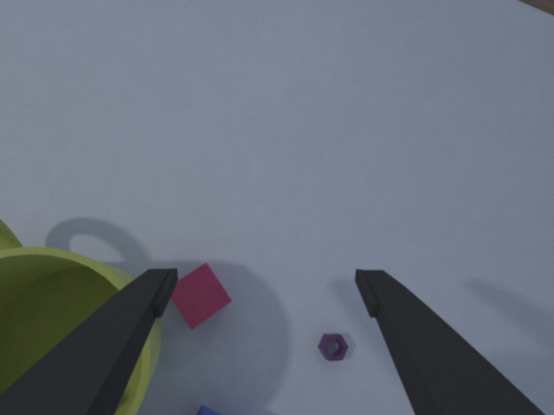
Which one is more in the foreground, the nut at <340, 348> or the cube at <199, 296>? The cube.
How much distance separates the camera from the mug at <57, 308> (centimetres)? 20.5 cm.
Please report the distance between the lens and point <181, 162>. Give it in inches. 9.7 in.
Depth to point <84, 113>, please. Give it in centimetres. 23.8 cm.
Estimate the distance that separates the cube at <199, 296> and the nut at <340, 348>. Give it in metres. 0.102 m.
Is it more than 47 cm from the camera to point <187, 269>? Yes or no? No.
